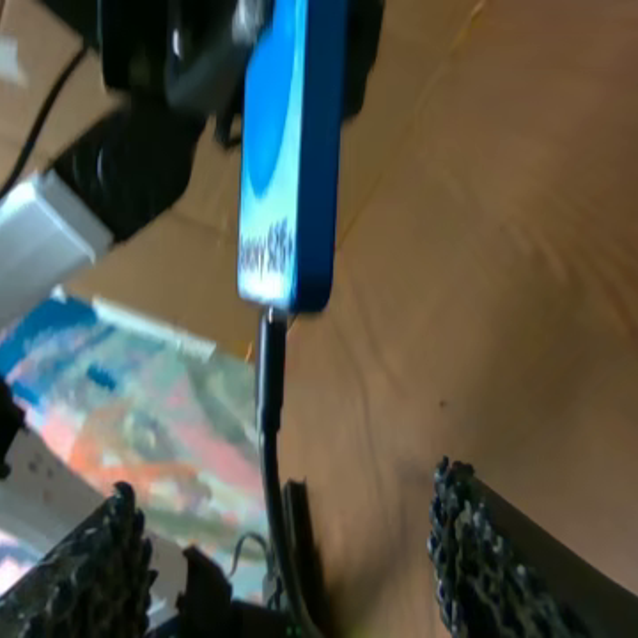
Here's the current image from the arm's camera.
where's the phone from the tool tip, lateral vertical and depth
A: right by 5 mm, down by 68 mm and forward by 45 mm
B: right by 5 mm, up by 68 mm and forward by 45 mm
B

